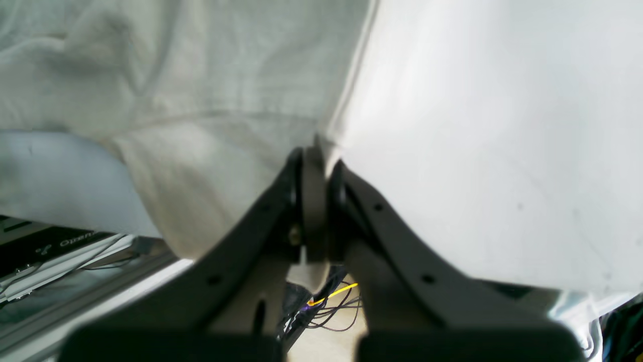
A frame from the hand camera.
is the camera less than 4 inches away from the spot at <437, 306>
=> yes
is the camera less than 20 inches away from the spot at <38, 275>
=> no
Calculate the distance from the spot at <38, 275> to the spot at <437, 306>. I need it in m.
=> 1.200
